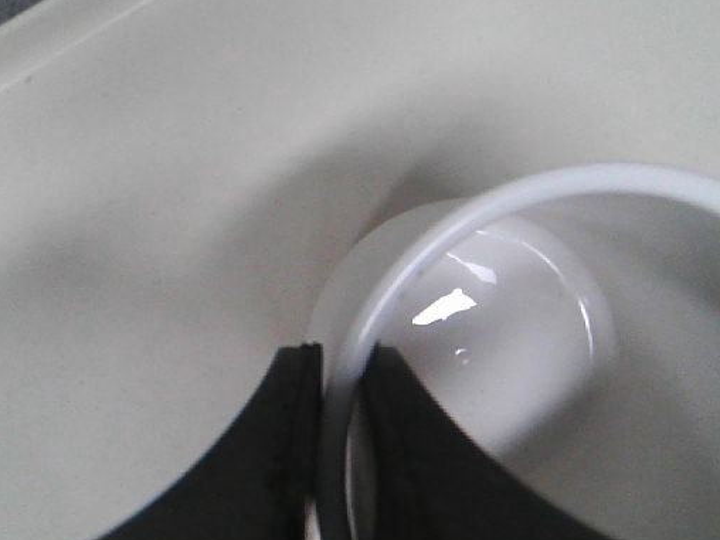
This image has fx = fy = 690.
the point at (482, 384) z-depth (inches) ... 8
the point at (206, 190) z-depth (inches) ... 8
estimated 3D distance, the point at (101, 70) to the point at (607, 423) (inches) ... 6
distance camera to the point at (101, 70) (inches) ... 7
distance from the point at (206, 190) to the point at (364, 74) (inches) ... 2
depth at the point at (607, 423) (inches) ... 7
